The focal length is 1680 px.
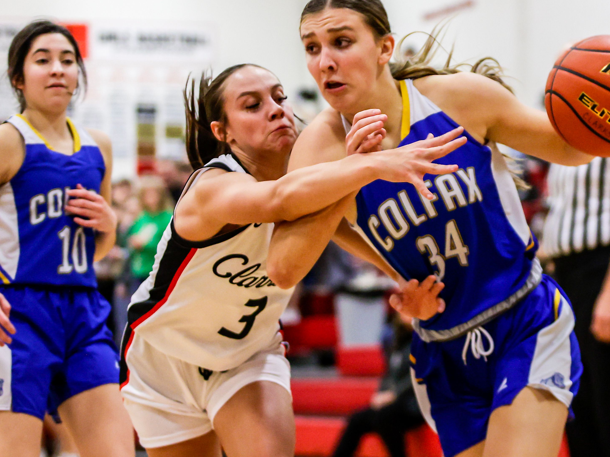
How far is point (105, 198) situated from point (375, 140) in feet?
8.66

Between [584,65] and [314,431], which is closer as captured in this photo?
[584,65]

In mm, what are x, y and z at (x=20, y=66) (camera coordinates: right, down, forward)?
(-1118, -637, 6579)

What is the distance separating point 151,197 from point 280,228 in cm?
967

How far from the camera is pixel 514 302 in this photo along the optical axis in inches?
203

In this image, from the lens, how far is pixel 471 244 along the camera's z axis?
5.09 m

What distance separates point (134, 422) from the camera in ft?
19.1

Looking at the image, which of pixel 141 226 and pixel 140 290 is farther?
pixel 141 226

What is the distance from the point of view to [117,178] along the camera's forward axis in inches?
862

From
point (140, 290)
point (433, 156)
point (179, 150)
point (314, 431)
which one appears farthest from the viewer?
point (179, 150)

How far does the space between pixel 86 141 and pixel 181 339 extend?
1503 mm

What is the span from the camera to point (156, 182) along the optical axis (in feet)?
48.3

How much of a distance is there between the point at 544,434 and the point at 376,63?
1.24m

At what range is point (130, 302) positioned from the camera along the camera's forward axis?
232 inches

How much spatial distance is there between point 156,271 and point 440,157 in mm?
1410

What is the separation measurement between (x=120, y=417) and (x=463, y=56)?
15.9 m

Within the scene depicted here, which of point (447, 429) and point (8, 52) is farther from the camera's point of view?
point (8, 52)

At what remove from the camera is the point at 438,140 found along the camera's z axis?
467 cm

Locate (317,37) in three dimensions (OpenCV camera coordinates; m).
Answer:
(0.04, -0.58, 5.03)

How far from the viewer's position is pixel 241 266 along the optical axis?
549 cm

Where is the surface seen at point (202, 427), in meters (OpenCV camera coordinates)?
(-0.35, 0.69, 5.76)

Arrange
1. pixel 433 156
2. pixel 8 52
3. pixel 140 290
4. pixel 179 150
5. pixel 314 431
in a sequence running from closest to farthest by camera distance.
pixel 433 156 → pixel 140 290 → pixel 8 52 → pixel 314 431 → pixel 179 150

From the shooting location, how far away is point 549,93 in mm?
5251
